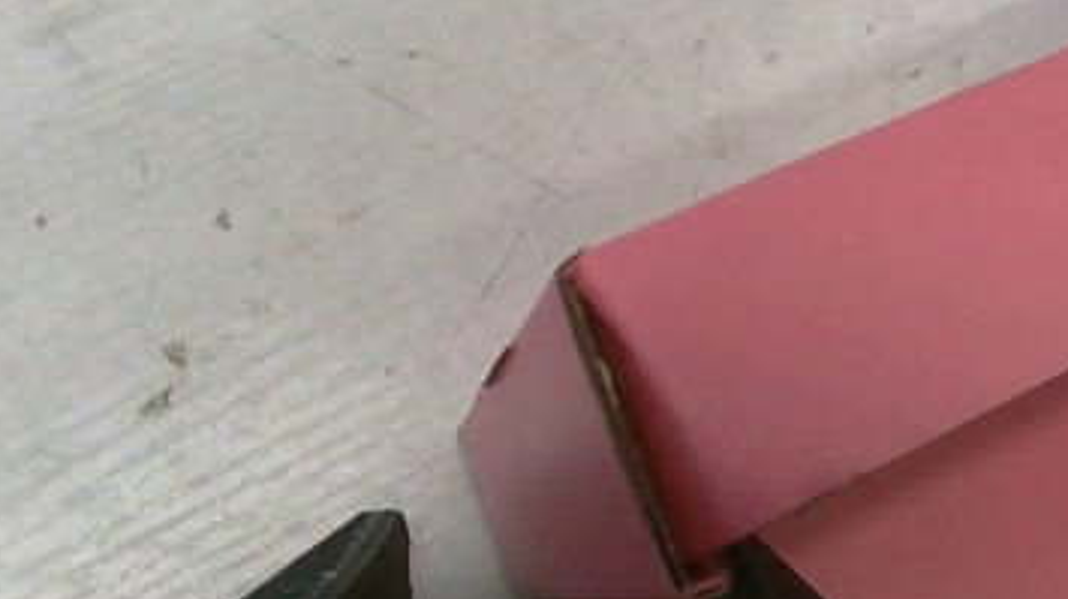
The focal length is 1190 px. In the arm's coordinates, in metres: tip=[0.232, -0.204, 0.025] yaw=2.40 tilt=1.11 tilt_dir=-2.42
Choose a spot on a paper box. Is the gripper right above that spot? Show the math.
Paper box: at (1012, 368)
Spot straight below the gripper: (555, 550)
Gap right in the picture ≈ 0.023 m
Gap up in the picture ≈ 0.007 m
Picture right, in the arm's axes = (cos(yaw), sin(yaw)) = (cos(2.40), sin(2.40)) = (-0.737, 0.675)
Picture up, in the arm's axes = (-sin(yaw), cos(yaw)) = (-0.675, -0.737)
Move = gap right × picture right + gap up × picture up = 0.023 × (-0.737, 0.675) + 0.007 × (-0.675, -0.737) = (-0.022, 0.010) m
Target = tip + move = (0.232, -0.204) + (-0.022, 0.010) = (0.210, -0.194) m
Length of the move = √((-0.022)² + 0.010²) = 0.024 m
Lined up (within 0.02 m)? 0.024 ≥ 0.02, so no
